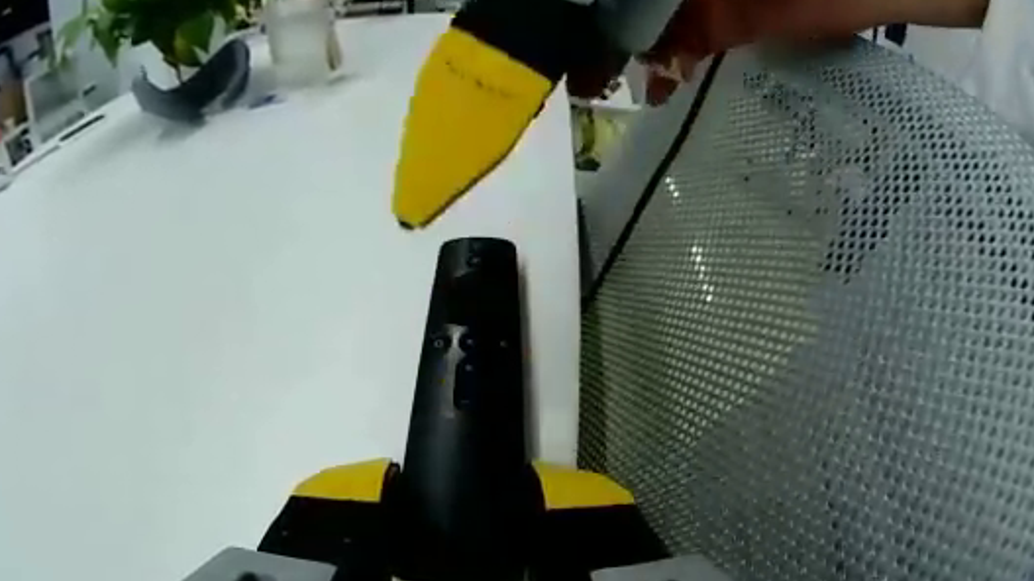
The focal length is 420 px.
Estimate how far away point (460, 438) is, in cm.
10.9
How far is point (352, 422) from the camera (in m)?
0.14
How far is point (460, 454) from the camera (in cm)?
10.6
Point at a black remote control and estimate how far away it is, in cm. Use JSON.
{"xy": [465, 485], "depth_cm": 9.9}
